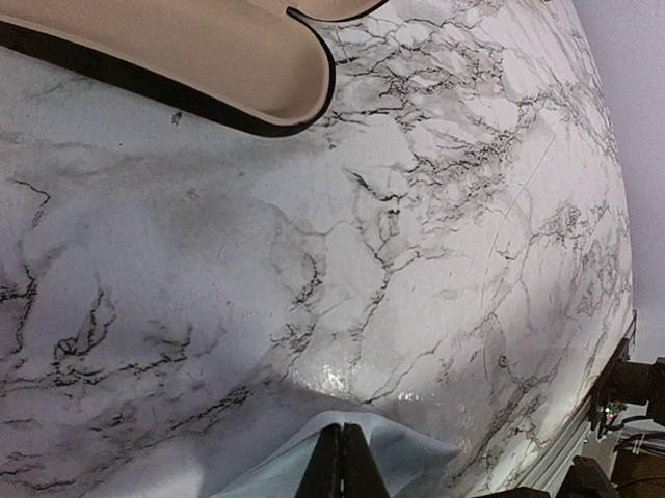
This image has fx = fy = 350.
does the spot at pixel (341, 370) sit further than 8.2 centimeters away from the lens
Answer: Yes.
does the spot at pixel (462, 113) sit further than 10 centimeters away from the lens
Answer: Yes.
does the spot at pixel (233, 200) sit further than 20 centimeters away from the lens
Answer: No.
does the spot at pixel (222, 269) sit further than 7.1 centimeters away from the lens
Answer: Yes.
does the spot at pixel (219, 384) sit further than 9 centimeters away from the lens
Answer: Yes.
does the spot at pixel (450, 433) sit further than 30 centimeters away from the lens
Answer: No.
